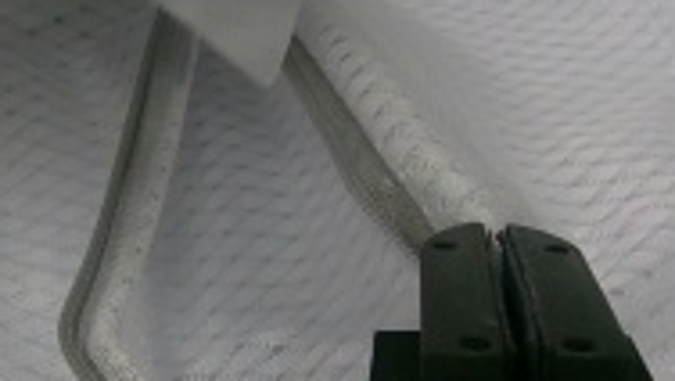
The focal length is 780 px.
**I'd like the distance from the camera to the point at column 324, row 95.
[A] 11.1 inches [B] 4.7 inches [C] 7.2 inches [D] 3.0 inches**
C

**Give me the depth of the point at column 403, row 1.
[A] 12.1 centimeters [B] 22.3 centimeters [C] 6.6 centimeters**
B

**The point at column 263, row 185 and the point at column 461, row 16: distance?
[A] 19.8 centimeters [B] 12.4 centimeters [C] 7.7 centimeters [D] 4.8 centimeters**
C

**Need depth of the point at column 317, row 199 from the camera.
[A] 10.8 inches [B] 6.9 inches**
B

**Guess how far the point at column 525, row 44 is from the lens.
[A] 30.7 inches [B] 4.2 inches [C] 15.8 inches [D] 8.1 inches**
D

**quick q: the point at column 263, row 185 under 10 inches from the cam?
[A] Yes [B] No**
A

